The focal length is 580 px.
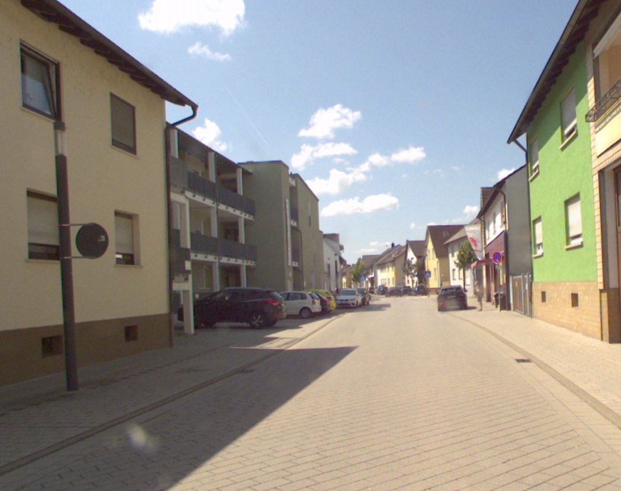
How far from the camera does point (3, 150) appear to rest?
1157cm

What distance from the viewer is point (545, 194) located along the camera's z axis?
1865cm

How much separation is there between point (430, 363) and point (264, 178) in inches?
1222

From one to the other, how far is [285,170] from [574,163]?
28.7 m

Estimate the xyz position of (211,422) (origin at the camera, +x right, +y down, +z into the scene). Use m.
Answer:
(-1.16, 2.16, 7.30)

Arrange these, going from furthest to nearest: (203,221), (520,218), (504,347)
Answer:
(203,221) > (520,218) > (504,347)

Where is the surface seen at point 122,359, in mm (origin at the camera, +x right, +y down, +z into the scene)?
(-4407, 2769, 14840)

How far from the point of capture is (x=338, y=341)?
56.5ft

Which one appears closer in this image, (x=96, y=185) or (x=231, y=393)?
(x=231, y=393)

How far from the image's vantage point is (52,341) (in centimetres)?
1273

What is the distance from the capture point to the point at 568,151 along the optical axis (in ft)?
50.5

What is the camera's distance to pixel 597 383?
7.84 m

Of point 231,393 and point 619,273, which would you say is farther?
point 619,273

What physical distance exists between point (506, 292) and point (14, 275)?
73.1 feet

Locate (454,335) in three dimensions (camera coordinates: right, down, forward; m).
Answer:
(4.55, 2.76, 17.38)

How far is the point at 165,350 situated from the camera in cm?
1681

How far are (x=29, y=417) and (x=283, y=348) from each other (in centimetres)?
884

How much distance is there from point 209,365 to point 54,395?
3.67 m

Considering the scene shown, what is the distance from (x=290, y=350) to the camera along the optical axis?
15878 millimetres

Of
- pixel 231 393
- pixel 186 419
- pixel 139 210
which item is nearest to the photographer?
pixel 186 419

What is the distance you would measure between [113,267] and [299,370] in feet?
18.5

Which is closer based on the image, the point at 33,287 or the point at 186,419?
the point at 186,419

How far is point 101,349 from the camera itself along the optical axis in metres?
14.1
